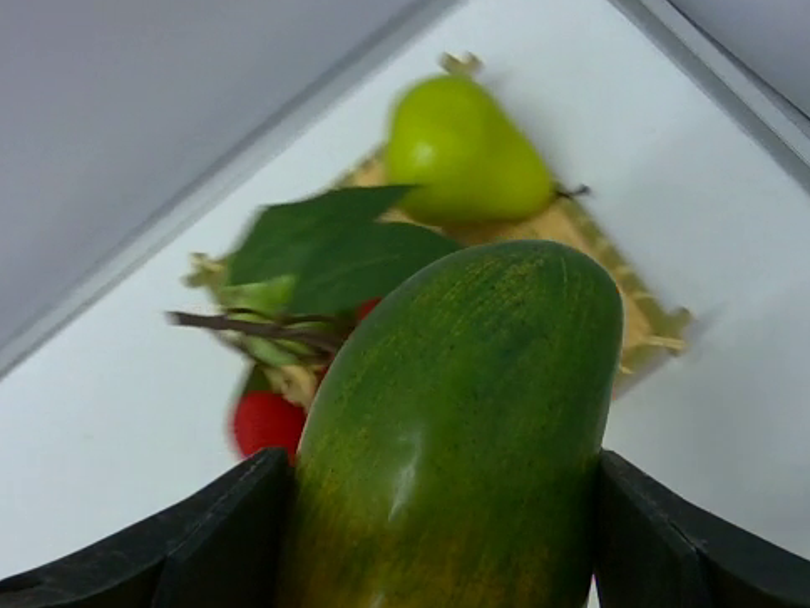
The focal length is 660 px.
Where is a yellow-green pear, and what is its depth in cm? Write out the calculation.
Position in the image: (467, 148)
Endpoints: (402, 95), (503, 222)
Size in the image = √((503 − 402)² + (222 − 95)²) = 162 px
Real size ≈ 8.7 cm
Distance = focal length × real size / size in the image = 660 × 8.7 / 162 = 35.4 cm
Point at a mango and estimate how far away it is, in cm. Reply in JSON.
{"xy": [442, 508], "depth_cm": 10.4}
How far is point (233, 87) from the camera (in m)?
0.426
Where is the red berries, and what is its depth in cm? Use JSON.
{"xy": [266, 421], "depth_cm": 31.3}
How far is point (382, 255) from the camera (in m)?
0.285
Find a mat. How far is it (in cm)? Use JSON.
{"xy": [643, 307], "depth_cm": 33.6}
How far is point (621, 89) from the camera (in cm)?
38.7
